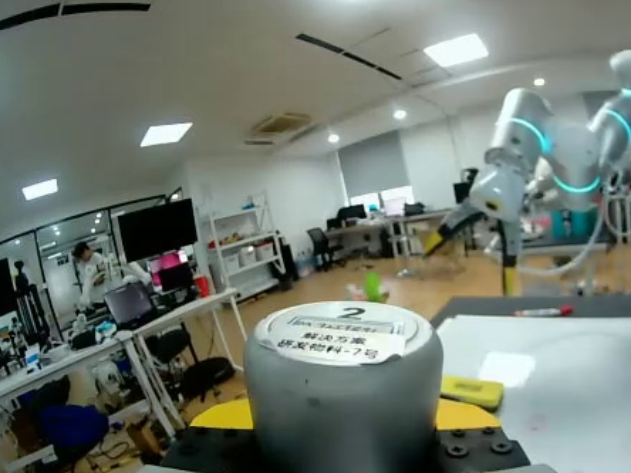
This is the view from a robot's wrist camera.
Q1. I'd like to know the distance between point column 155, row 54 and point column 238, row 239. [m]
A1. 3.39

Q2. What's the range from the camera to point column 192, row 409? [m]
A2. 1.81

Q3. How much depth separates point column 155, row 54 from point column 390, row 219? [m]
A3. 3.32

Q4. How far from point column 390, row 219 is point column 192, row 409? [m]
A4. 4.30

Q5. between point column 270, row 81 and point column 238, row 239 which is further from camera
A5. point column 238, row 239

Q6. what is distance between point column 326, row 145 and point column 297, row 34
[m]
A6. 3.71

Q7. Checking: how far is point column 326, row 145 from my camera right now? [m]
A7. 5.81

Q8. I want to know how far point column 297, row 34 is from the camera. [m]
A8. 2.13

